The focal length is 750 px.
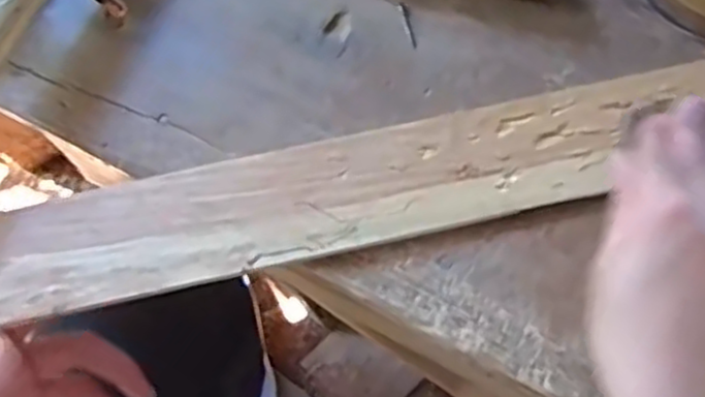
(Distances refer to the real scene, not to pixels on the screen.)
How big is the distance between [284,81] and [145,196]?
0.101 m

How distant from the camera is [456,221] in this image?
0.400m

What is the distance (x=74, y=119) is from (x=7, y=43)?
54 mm

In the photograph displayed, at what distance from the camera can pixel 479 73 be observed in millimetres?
429

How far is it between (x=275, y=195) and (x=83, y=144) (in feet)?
0.392

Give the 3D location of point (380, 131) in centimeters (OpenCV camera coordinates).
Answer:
(1.7, -3.8, 41.7)

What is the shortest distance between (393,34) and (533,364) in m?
0.201

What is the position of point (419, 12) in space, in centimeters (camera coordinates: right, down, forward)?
(4.1, -11.3, 44.2)

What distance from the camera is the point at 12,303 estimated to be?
1.339ft

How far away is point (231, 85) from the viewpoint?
1.450 feet

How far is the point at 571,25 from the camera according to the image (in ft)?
1.411

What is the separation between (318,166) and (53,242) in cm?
14.5

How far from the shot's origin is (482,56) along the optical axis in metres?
0.431

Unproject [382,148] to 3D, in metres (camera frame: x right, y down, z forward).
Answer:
(0.018, -0.029, 0.413)

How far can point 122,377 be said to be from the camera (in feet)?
1.458

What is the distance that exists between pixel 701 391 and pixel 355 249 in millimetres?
179

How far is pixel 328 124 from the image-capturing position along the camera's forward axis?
42.3 cm

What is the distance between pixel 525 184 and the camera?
0.399 metres
